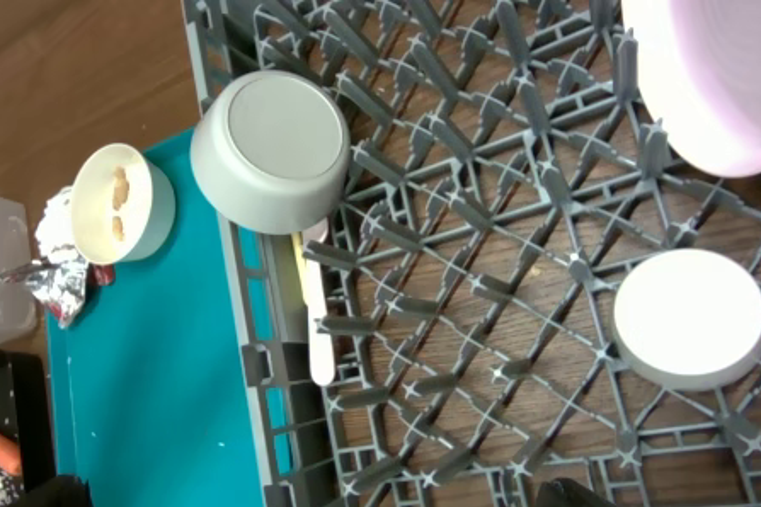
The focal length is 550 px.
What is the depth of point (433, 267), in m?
0.415
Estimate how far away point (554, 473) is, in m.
0.364
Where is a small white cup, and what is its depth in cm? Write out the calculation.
Location: (148, 210)
Opposite edges: (118, 143), (126, 258)
Size in pixels = √((126 − 118)² + (258 − 143)²) = 115 px
Actual size ≈ 11.8 cm
Distance = focal length × actual size / size in pixels = 550 × 11.8 / 115 = 56.4 cm
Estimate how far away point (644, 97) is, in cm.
32.9
